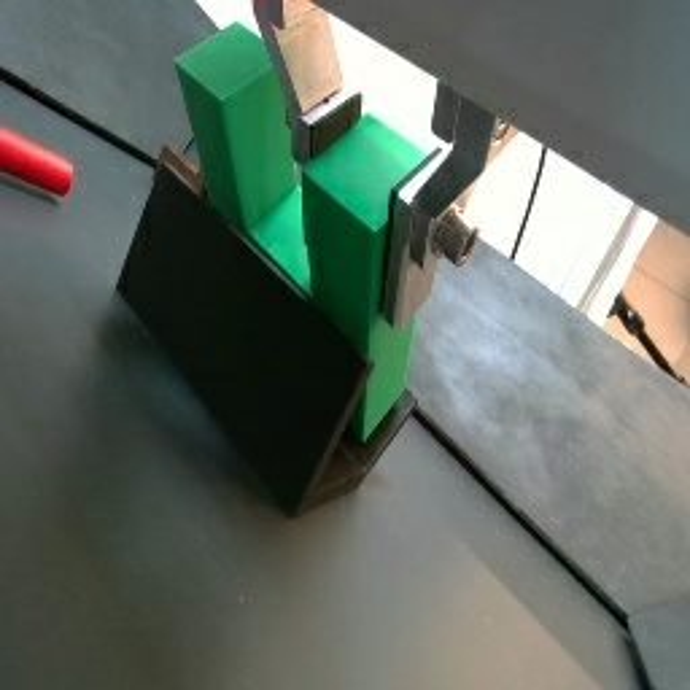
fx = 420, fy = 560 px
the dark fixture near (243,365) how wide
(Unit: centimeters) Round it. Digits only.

5

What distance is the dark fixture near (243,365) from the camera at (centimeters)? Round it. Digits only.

16

